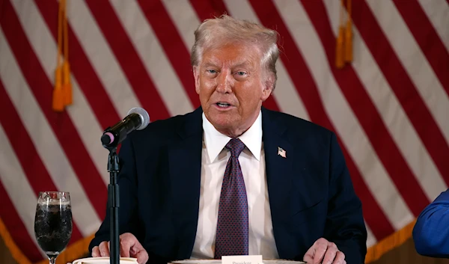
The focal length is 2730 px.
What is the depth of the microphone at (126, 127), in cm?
553.2
